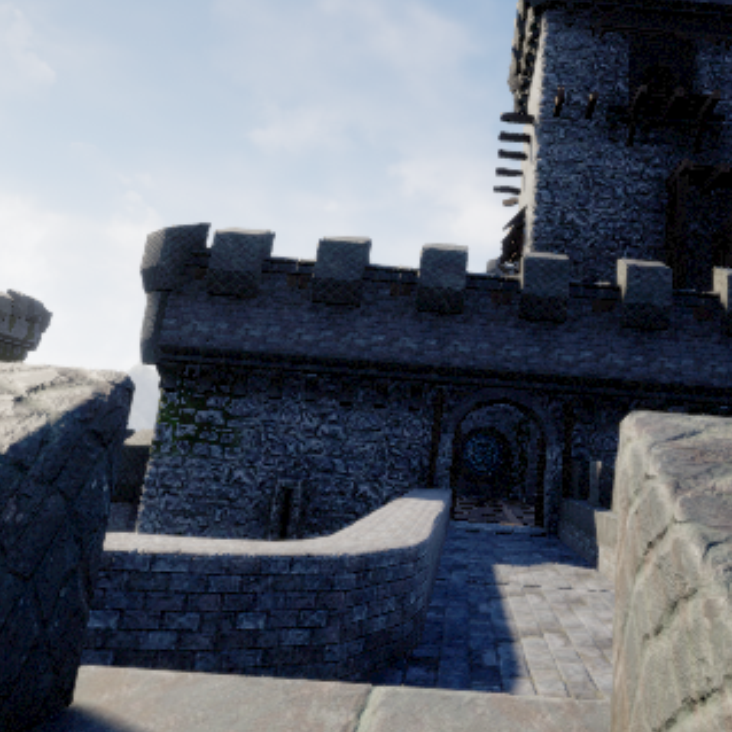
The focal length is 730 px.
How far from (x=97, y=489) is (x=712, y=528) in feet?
5.95

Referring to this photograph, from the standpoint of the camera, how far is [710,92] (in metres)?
25.9

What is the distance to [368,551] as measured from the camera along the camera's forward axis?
681 centimetres

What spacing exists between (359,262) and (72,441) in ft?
63.5

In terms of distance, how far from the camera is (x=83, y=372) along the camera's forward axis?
2653 millimetres

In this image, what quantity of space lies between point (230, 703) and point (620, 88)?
93.7 ft

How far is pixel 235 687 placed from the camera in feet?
9.06

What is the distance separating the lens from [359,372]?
2158 cm

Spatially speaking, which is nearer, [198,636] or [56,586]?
[56,586]

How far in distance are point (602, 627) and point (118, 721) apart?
7.89m

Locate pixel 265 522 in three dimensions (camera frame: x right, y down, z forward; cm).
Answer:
(-253, 412, 2188)

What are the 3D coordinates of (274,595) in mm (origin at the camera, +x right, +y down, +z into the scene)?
(-642, 1744, 6300)

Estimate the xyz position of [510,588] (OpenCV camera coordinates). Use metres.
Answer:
(2.31, 3.35, 11.64)

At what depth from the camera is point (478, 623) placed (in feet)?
29.7

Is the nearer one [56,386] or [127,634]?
[56,386]

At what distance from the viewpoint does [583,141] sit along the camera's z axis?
2655 centimetres

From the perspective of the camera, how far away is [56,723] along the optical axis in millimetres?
2395

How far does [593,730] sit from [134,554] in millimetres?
4466

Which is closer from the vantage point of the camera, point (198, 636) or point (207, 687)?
point (207, 687)

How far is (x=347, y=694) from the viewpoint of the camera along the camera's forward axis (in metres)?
2.71

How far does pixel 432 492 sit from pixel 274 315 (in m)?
7.10

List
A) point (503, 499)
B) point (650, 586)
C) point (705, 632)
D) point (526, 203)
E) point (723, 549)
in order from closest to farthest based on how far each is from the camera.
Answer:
point (705, 632) < point (723, 549) < point (650, 586) < point (526, 203) < point (503, 499)

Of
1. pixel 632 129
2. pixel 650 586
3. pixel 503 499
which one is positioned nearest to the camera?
pixel 650 586
